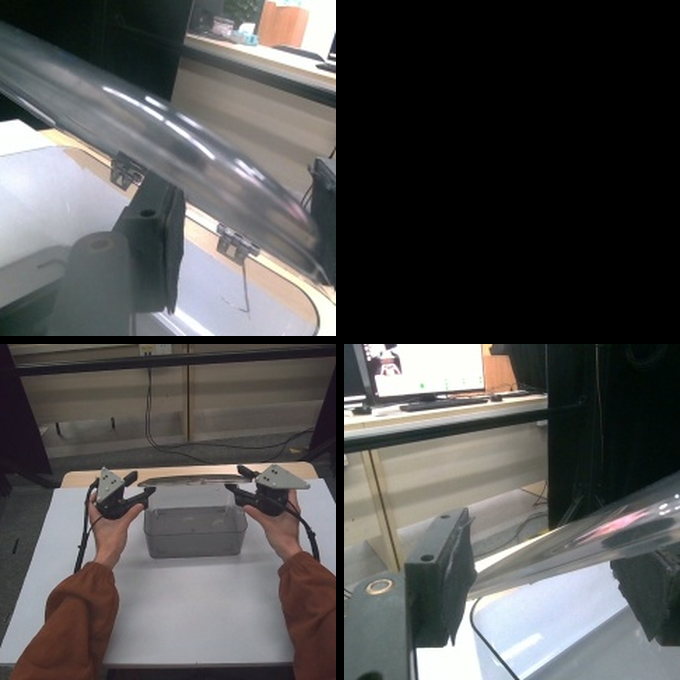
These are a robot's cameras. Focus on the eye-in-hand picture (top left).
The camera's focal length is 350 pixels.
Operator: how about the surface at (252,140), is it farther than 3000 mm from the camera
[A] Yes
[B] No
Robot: B
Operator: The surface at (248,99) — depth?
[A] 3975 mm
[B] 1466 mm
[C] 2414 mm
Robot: B
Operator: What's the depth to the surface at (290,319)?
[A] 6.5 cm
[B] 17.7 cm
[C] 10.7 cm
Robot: B
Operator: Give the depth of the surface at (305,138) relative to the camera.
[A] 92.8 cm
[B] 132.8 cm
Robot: B
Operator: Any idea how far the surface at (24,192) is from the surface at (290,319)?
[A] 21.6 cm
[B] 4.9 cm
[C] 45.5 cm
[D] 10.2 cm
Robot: A
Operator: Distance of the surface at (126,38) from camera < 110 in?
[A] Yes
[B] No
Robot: A
